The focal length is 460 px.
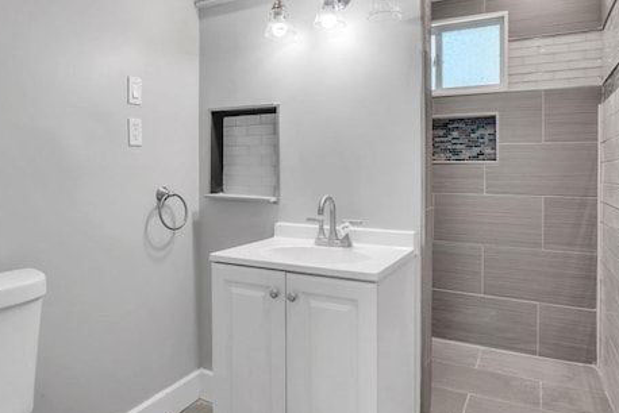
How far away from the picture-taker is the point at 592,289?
2.77 meters

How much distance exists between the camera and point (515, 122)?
2.86 m

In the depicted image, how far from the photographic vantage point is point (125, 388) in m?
1.97

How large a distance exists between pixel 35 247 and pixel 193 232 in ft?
2.84

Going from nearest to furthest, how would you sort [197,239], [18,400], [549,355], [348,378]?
[18,400] < [348,378] < [197,239] < [549,355]

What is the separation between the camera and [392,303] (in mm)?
1703

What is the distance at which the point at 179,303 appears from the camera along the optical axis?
7.49 ft

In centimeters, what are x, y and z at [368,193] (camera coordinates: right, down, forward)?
(25, -6, 201)

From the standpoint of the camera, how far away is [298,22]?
2.10 metres

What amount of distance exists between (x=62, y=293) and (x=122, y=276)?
0.28 metres

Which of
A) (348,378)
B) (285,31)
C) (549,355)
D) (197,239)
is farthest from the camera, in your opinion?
(549,355)

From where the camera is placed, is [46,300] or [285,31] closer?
[46,300]

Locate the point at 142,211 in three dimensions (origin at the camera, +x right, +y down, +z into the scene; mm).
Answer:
(-767, 20, 2050)

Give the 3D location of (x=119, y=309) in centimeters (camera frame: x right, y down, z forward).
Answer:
(-82, 44, 194)

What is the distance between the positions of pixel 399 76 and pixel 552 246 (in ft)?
5.32

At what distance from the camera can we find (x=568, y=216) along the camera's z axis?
2781mm

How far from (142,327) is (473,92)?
94.0 inches

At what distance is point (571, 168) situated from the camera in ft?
9.04

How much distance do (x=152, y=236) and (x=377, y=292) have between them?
3.70 feet

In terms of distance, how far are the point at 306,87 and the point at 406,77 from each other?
47 centimetres

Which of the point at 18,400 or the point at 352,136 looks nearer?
the point at 18,400

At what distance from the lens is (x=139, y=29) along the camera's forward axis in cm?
197

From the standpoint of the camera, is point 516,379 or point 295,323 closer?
point 295,323
